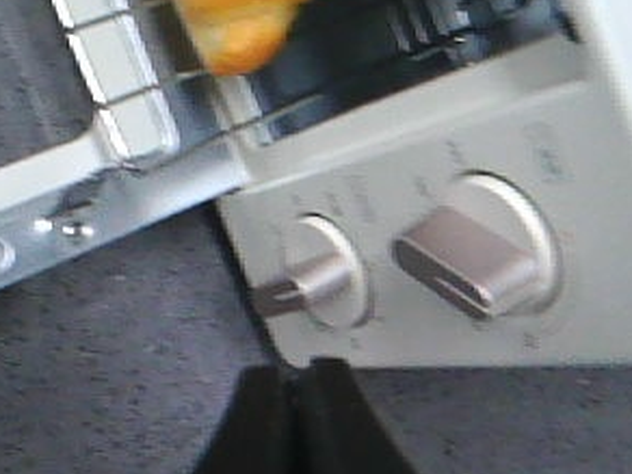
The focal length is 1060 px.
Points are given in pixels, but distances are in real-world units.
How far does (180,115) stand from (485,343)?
5.05 inches

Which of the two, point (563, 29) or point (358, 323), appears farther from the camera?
point (358, 323)

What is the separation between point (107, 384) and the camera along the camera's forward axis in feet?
1.16

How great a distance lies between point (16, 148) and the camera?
1.138 ft

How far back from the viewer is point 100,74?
32.5cm

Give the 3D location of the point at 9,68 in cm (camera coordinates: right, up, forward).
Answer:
(-10.2, 5.6, 34.8)

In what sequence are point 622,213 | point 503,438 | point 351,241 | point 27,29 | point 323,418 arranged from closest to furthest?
point 323,418, point 622,213, point 351,241, point 27,29, point 503,438

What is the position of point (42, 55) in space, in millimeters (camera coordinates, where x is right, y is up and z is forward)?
(-93, 62, 355)

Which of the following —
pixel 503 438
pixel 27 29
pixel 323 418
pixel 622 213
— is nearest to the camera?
pixel 323 418

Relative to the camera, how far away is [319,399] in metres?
0.10

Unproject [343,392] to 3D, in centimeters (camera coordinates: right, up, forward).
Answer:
(0.3, -1.5, 10.5)

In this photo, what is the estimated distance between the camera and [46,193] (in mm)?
312

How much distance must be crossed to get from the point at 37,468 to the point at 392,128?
16.1cm

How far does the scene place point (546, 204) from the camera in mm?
230

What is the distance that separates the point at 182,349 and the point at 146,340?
14 millimetres

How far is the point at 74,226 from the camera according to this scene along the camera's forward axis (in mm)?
315

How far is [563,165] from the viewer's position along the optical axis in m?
0.22

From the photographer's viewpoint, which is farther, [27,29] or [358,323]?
[27,29]

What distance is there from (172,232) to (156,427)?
6.6cm

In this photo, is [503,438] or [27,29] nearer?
[27,29]

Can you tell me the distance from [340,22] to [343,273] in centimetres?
12.1

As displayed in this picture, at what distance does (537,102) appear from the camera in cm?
22.5

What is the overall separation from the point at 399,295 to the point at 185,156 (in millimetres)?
91
